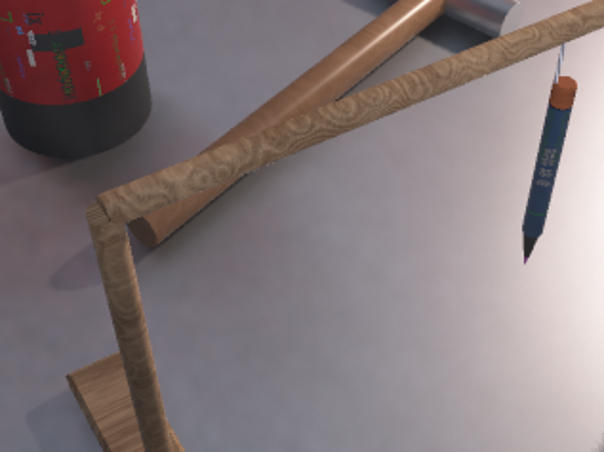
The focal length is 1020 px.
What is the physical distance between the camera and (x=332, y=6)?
0.694 m

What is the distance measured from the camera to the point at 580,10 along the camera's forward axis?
369 mm

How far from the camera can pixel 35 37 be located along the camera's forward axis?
0.533 metres

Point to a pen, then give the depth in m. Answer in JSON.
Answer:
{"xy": [547, 161], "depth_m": 0.415}

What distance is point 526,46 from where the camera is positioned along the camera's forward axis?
1.177 ft

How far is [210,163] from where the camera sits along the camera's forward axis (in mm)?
318

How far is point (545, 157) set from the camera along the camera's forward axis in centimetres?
41.4

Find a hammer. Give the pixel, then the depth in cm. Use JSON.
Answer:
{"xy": [357, 58], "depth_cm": 61.9}

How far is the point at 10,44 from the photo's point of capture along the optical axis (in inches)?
21.28
